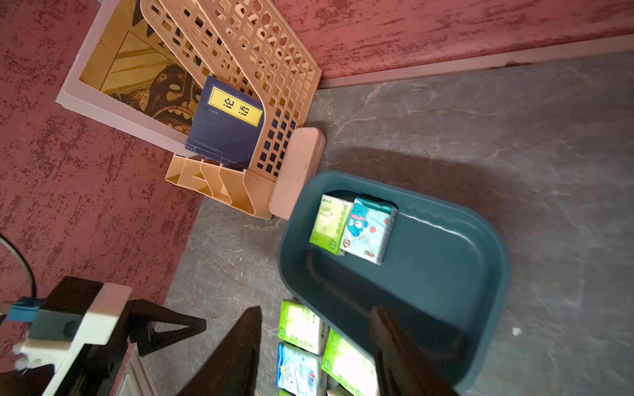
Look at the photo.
how far is the green plastic-wrapped tissue packet at [302, 330] in front of gripper along the direction its pointing
(in inches) Answer in a sentence. Ignoring sideways offset, the green plastic-wrapped tissue packet at [302, 330] is ahead of the fingertips along the approach axis by 5 inches.
In the tool frame, what is the left/right and up/down move toward the green plastic-wrapped tissue packet at [302, 330], in inches? Answer in a sentence. In its own frame, the gripper should go toward the green plastic-wrapped tissue packet at [302, 330] by 1 inch left and 8 inches down.
